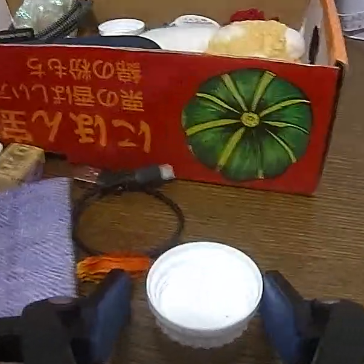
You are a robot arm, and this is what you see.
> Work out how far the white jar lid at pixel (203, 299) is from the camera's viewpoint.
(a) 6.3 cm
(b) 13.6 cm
b
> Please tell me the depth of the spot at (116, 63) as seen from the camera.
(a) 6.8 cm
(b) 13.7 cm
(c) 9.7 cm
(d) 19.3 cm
d
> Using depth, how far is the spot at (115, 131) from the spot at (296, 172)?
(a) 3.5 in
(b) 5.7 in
a
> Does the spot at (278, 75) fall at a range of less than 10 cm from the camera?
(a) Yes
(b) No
b
